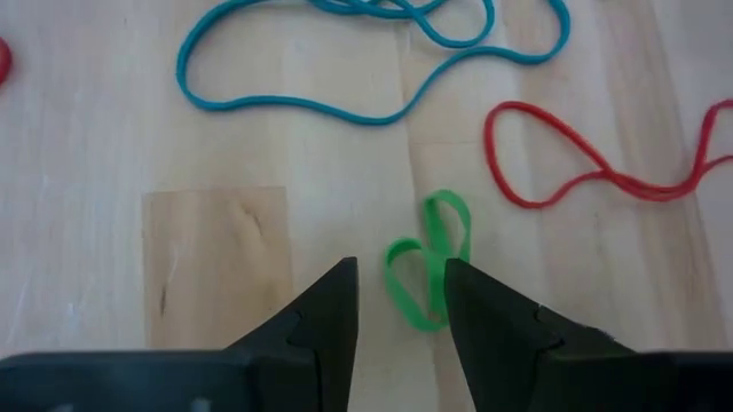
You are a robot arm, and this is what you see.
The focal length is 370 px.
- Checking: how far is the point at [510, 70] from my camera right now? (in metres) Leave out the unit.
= 0.144
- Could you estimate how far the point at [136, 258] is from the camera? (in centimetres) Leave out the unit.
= 11.0
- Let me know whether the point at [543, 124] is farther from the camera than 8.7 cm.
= Yes.
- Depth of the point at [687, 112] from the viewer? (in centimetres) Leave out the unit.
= 15.8
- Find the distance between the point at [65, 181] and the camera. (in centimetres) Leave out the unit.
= 10.9
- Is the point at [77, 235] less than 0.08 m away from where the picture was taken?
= No.
